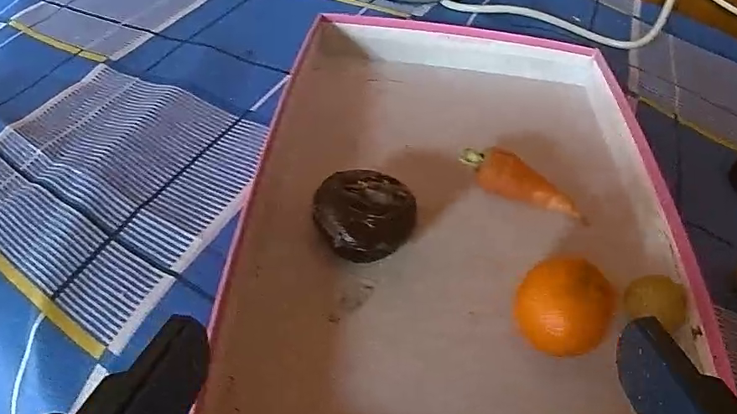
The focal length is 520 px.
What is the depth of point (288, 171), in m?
0.246
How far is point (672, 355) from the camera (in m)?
0.088
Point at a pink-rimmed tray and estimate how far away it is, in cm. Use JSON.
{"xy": [281, 121], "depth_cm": 24.1}
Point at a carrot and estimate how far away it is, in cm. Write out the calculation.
Location: (521, 181)
Endpoints: (459, 155), (570, 199)
Apparent size = √((570 − 459)² + (199 − 155)²) = 119 px
True size ≈ 5.9 cm
Distance from the camera = focal length × true size / apparent size = 520 × 5.9 / 119 = 25.8 cm
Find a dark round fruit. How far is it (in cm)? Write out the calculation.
Location: (362, 202)
Endpoints: (312, 216), (416, 216)
Apparent size = 416 − 312 = 104 px
True size ≈ 4.3 cm
Distance from the camera = focal length × true size / apparent size = 520 × 4.3 / 104 = 21.5 cm
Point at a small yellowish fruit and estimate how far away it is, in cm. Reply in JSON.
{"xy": [653, 297], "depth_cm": 19.3}
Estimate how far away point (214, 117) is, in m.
0.280
